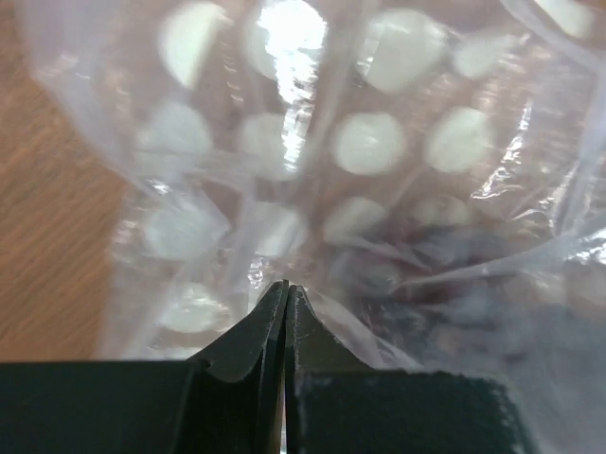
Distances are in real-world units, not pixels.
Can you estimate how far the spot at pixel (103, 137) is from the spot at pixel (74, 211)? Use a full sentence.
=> Between the spot at pixel (74, 211) and the spot at pixel (103, 137), the distance is 0.035 m.
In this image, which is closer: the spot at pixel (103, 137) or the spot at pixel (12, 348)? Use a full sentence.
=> Weighing the spot at pixel (103, 137) against the spot at pixel (12, 348) for camera distance, the nearer is the spot at pixel (103, 137).
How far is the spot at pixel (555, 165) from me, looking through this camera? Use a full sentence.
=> Seen from the camera, the spot at pixel (555, 165) lies at a depth of 0.165 m.
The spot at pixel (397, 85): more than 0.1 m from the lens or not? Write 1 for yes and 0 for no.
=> 1
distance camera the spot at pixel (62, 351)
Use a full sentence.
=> The range from the camera to the spot at pixel (62, 351) is 0.178 m.
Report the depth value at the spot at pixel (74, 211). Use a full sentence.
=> The picture puts the spot at pixel (74, 211) at a depth of 0.150 m.
